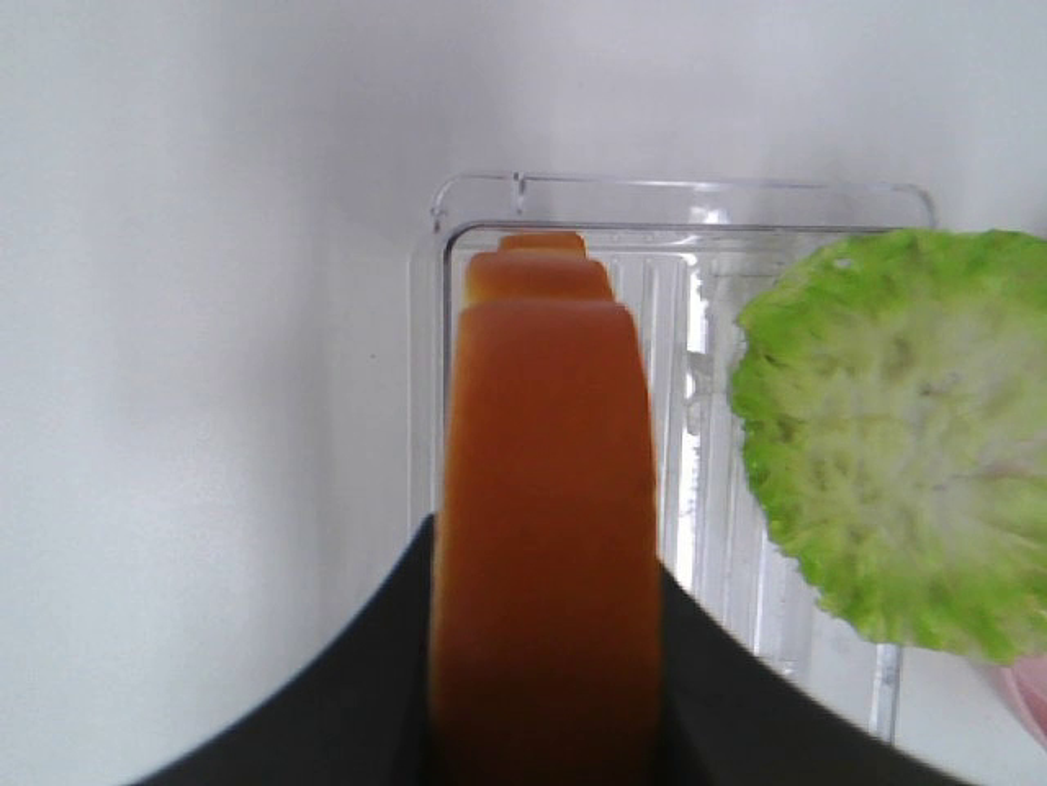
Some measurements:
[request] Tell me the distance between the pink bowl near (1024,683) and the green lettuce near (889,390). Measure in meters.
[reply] 0.157
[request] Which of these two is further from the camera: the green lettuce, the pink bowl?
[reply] pink bowl
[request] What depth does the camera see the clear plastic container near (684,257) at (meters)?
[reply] 0.250
